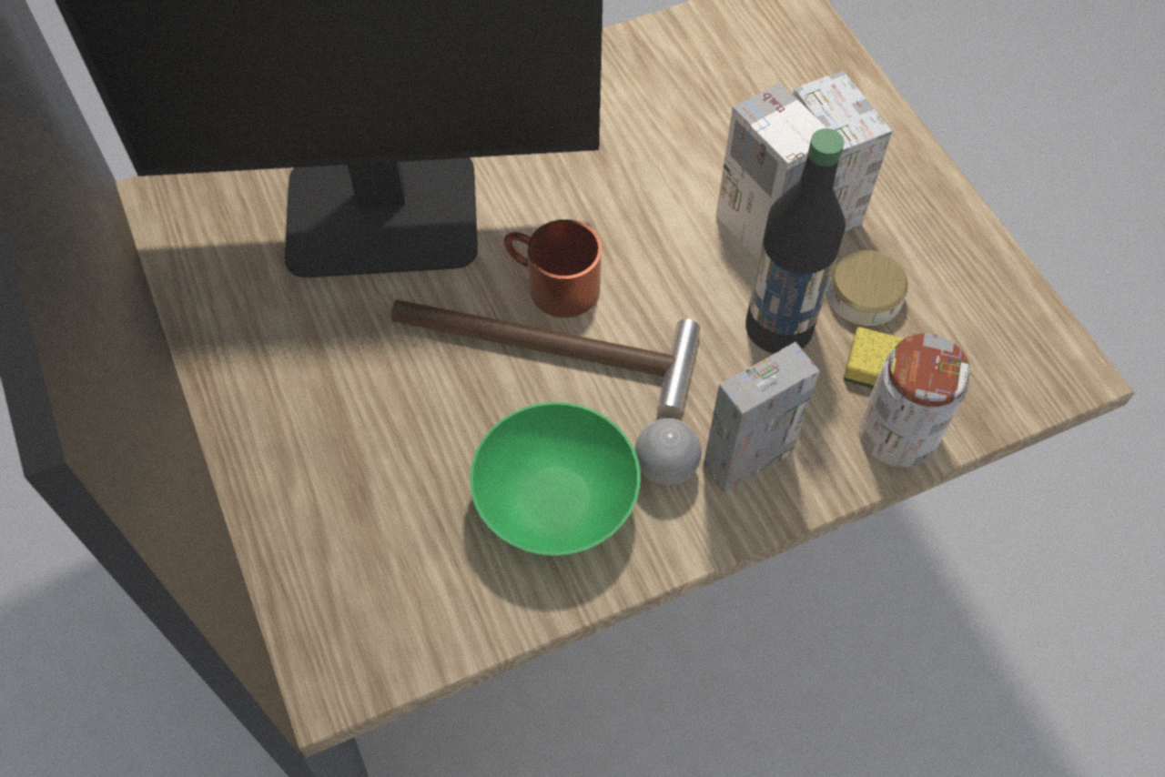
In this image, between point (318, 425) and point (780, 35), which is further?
point (780, 35)

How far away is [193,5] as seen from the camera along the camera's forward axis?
3.722ft

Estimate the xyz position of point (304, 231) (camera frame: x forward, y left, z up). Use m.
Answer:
(1.401, 0.321, 0.181)

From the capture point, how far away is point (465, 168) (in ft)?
4.76

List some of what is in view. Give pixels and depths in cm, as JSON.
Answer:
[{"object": "box", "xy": [759, 416], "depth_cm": 113.0}, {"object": "bowl", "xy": [554, 479], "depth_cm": 124.8}]

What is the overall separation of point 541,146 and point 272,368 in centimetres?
38.1

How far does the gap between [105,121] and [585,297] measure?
1.68 metres

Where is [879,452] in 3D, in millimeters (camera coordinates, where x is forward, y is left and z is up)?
(1248, -305, -66)

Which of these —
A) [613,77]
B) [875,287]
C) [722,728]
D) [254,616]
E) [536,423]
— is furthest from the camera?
[722,728]

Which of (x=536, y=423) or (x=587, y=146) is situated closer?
(x=536, y=423)

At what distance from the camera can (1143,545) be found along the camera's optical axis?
6.884 feet

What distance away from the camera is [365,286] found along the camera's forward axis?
137.5cm

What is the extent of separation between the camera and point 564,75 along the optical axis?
124.9 cm

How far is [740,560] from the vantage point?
3.966ft

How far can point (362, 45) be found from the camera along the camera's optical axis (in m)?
1.19

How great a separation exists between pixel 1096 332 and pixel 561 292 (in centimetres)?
142.4

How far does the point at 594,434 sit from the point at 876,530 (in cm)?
101.8

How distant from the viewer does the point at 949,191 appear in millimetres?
1448
